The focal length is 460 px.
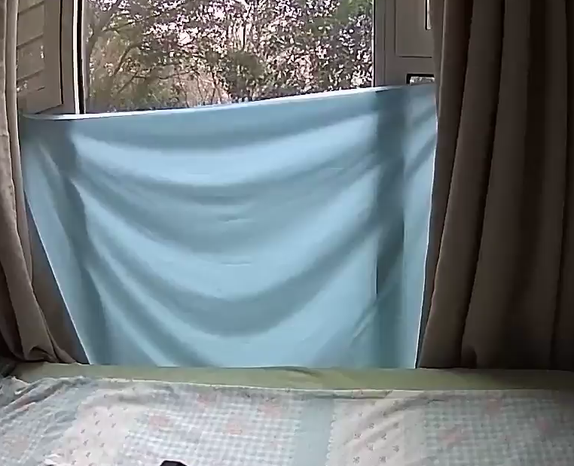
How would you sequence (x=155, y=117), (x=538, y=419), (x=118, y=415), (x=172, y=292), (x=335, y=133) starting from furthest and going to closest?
(x=172, y=292) → (x=155, y=117) → (x=335, y=133) → (x=118, y=415) → (x=538, y=419)

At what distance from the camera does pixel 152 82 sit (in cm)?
121.7

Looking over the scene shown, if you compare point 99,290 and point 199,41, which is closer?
point 199,41

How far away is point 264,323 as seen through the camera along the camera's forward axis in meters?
1.284

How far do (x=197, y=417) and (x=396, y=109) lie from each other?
2.720ft

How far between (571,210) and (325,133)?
1.967 feet

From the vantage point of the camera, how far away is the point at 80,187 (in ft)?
4.237

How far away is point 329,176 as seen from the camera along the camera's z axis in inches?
45.09

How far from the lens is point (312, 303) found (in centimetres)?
124.2

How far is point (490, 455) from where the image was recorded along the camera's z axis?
685 millimetres

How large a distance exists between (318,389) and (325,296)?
13.10 inches

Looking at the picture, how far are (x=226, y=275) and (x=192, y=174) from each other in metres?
0.293

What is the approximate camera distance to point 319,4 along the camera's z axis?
1.081 m

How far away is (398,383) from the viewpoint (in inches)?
36.51

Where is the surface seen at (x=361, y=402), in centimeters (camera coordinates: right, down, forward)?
(14.8, 34.3, 88.6)

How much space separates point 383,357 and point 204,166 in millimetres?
720

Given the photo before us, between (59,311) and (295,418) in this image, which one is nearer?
(295,418)

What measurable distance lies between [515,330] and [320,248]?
530 mm

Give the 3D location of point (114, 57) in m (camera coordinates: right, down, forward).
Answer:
(-0.518, -0.527, 1.224)

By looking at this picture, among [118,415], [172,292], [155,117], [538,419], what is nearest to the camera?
[538,419]

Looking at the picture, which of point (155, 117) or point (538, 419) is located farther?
point (155, 117)

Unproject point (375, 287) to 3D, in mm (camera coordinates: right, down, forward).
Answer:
(233, 142, 1199)

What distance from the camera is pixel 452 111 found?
858mm
